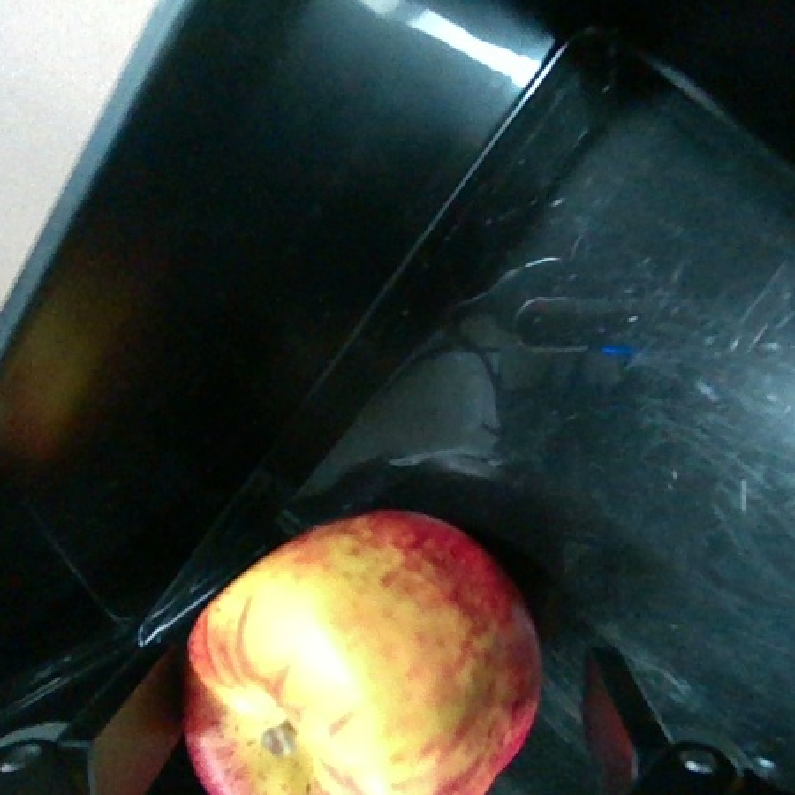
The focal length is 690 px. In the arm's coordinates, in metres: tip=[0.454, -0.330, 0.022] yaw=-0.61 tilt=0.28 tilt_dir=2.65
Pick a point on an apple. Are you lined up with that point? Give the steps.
Apple: pixel (363, 675)
Where the gripper would land: (383, 690)
Error right in the image ≈ 0.012 m (measured in the arm's xy plane; from this camera angle, the point appears left of the landing spot)
Error up in the image ≈ 0.025 m
Image right, in the arm's axes = (cos(yaw), sin(yaw)) = (cos(-0.61), sin(-0.61)) = (0.820, -0.573)
Image up, in the arm's axes = (-sin(yaw), cos(yaw)) = (0.573, 0.820)
Move = error right × image right + error up × image up = 0.012 × (0.820, -0.573) + 0.025 × (0.573, 0.820) = (0.024, 0.014) m
Goal = tip + move = (0.454, -0.330) + (0.024, 0.014) = (0.478, -0.316) m
Distance to move = √(0.024² + 0.014²) = 0.028 m
Lined up (within 0.02 m)? 0.028 ≥ 0.02, so no
